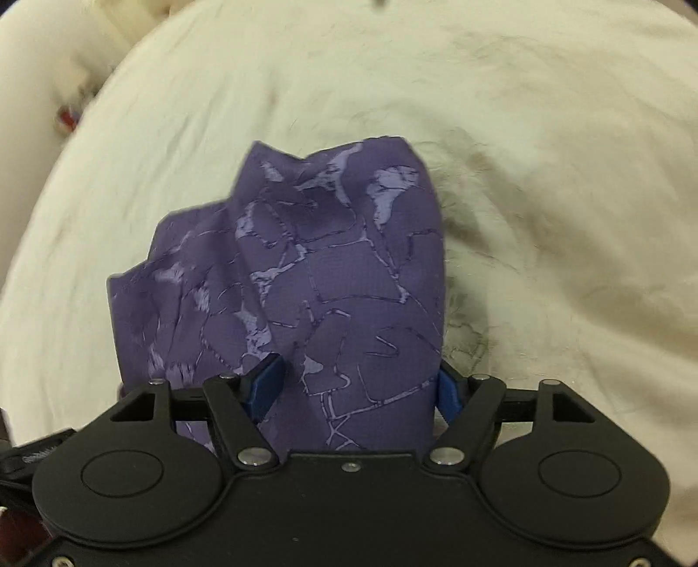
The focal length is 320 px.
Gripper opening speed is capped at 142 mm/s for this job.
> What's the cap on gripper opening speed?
142 mm/s
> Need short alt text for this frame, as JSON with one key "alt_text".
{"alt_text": "Wrist camera view of a black gripper at a patterned purple cloth on a pale, wrinkled fabric surface"}
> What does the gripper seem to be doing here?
It seems to be grasping or handling a piece of purple patterned cloth, perhaps to fold or move it.
> the depth at the surface at (87, 413)?
Along the camera's viewing axis, the surface at (87, 413) is 254 millimeters out.
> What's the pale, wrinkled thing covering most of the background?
It's a cream-coloured fabric sheet or cover, spread out like bedding.
> How far does the bedspread @ (545, 175) lie from the point of view of this shot?
Seen from the camera, the bedspread @ (545, 175) lies at a depth of 156 millimeters.
